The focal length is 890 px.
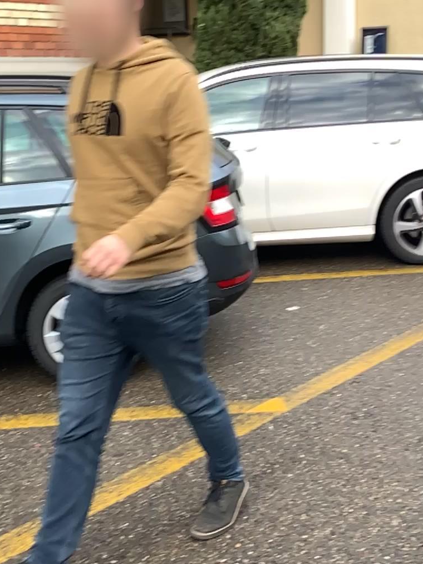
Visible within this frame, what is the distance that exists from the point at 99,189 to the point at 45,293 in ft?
6.07

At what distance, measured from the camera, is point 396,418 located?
3.86m

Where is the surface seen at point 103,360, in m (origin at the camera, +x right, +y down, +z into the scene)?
(-0.32, 0.24, 2.66)

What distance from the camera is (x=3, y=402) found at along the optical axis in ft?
13.9

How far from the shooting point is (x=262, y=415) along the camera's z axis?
3.98 metres

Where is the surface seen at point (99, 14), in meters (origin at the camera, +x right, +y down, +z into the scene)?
(-0.31, -0.74, 2.46)

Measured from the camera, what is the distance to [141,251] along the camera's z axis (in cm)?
244

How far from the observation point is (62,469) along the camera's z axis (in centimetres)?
263

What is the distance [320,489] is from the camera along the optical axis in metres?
3.29

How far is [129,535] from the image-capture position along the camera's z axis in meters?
3.01

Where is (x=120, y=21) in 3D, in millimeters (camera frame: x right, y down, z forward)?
(-248, -710, 2445)

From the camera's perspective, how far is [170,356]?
269 centimetres

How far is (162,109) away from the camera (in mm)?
2447
